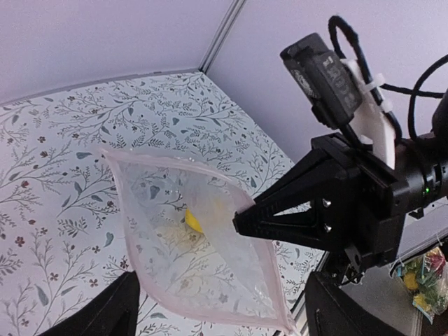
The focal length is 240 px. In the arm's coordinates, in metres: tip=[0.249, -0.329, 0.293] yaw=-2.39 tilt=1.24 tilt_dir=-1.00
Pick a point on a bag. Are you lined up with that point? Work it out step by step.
Bag: pixel (217, 276)
Going straight down, the gripper lands at: (132, 320)
Gap right in the image ≈ 0.136 m
Gap up in the image ≈ 0.097 m
Image right, in the arm's axes = (cos(yaw), sin(yaw)) = (cos(-2.39), sin(-2.39)) = (-0.731, -0.683)
Image up, in the arm's axes = (-sin(yaw), cos(yaw)) = (0.683, -0.731)
Move = gap right · image right + gap up · image up = 0.136 · (-0.731, -0.683) + 0.097 · (0.683, -0.731) = (-0.033, -0.164) m
Goal = tip + move = (0.249, -0.329) + (-0.033, -0.164) = (0.216, -0.493) m
Length of the move = √((-0.033)² + (-0.164)²) = 0.167 m
Lined up (within 0.02 m)? 0.167 ≥ 0.02, so no
